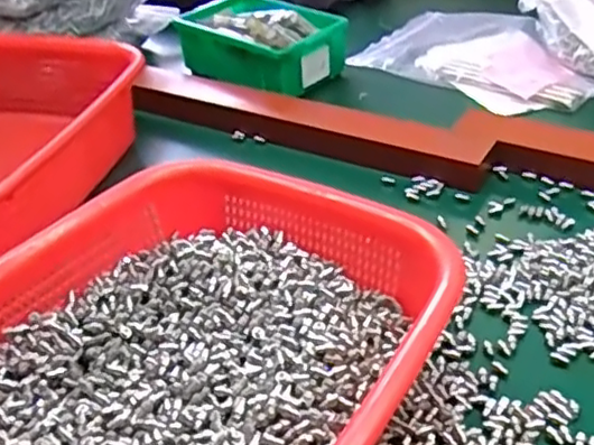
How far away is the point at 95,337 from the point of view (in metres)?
0.356

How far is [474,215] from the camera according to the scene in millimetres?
497

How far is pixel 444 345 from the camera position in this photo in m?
0.388

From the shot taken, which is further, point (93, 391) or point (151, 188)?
point (151, 188)

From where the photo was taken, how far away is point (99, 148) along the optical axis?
0.535 meters

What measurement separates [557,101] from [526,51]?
0.095m

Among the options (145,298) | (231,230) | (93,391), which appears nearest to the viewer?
(93,391)

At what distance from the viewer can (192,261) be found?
39.9 centimetres

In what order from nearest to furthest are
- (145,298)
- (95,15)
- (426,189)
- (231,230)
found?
(145,298)
(231,230)
(426,189)
(95,15)

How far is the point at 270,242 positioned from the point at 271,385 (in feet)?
0.353

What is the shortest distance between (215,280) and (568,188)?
27.4cm

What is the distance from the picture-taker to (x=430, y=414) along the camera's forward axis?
35.1cm

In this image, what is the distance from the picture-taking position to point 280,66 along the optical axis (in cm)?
62.3

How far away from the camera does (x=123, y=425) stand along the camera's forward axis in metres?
0.313

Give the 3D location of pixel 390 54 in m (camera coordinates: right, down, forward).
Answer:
(0.093, -0.168, 0.716)

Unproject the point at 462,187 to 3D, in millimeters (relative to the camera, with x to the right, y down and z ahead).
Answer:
(123, -26, 529)

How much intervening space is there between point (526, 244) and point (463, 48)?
312 millimetres

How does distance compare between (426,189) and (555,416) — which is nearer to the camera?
(555,416)

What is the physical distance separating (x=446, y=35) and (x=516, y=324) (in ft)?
1.385

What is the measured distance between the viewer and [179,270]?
1.299ft

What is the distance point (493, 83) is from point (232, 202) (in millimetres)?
321

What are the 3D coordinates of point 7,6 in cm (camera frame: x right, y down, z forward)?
(-24.8, -18.5, 62.8)

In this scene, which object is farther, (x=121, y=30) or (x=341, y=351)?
(x=121, y=30)
